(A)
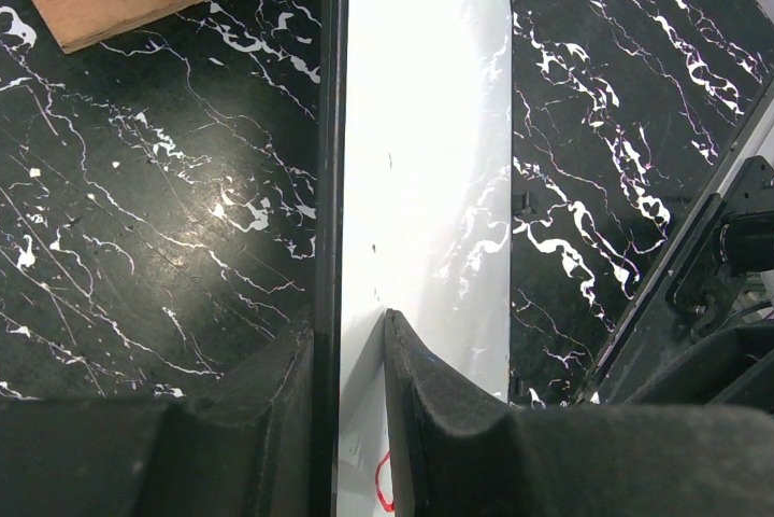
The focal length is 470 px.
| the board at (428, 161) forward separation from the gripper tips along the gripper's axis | 2 inches |
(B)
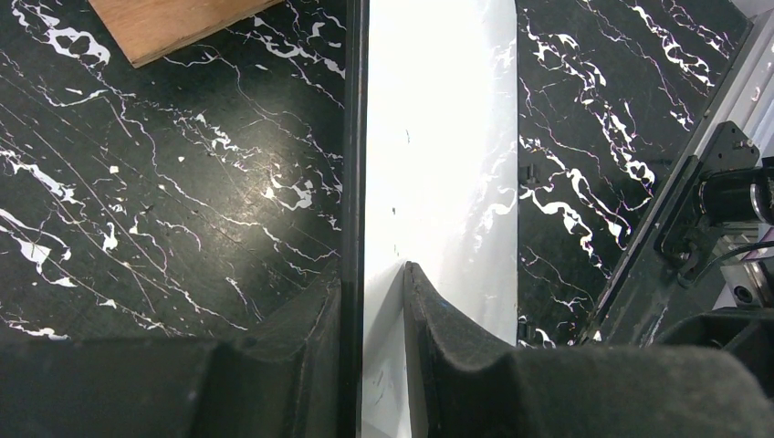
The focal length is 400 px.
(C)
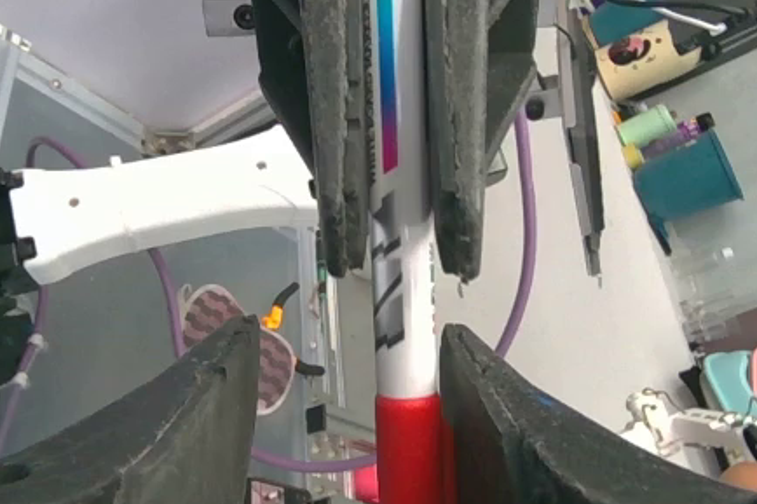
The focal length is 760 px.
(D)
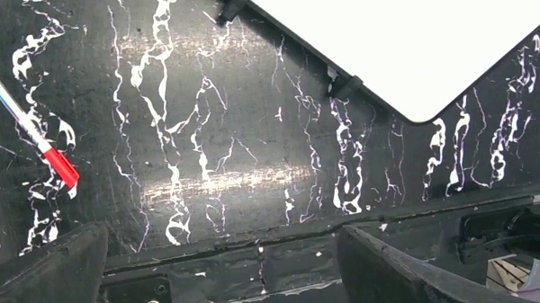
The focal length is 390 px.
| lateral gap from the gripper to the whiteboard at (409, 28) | right: 7 inches |
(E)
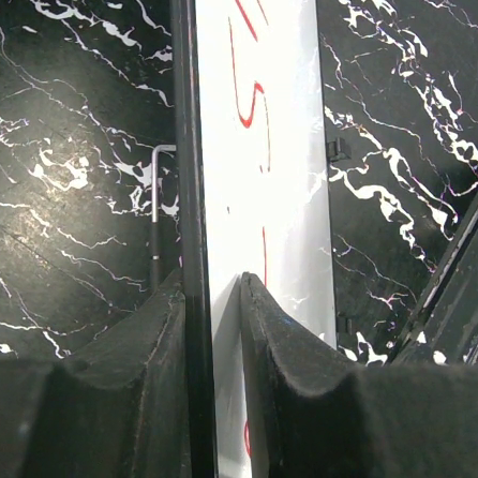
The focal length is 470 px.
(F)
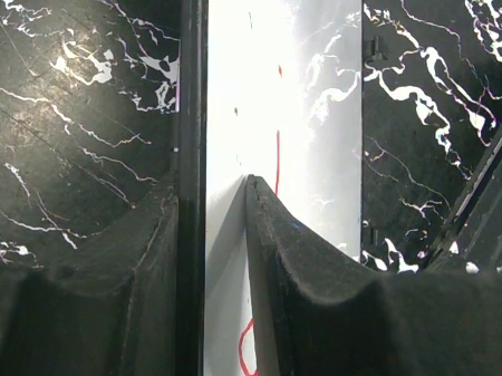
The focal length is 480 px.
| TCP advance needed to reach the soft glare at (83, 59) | 7 inches |
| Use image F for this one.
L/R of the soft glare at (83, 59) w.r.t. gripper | left |
